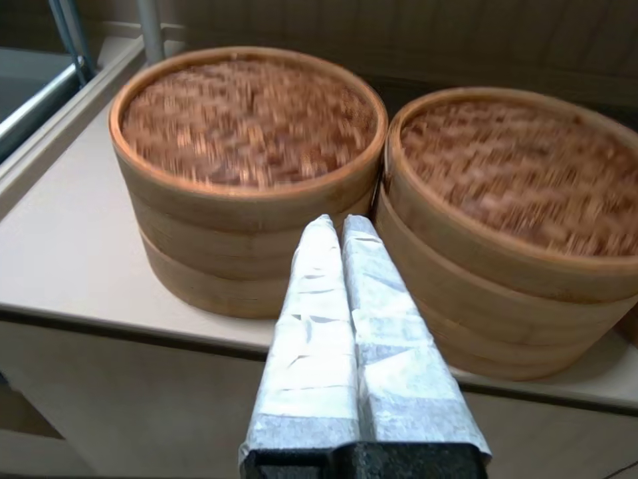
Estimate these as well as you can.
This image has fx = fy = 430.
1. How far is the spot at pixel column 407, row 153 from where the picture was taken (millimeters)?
Depth: 401 millimeters.
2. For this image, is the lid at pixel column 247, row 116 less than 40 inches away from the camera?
yes
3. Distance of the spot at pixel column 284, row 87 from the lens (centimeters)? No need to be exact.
Depth: 45 centimeters.
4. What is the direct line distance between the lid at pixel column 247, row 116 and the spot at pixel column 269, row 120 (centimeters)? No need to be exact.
They're about 2 centimeters apart.
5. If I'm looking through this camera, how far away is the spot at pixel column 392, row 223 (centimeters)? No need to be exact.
Maybe 38 centimeters.
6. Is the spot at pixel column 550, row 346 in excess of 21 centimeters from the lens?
yes
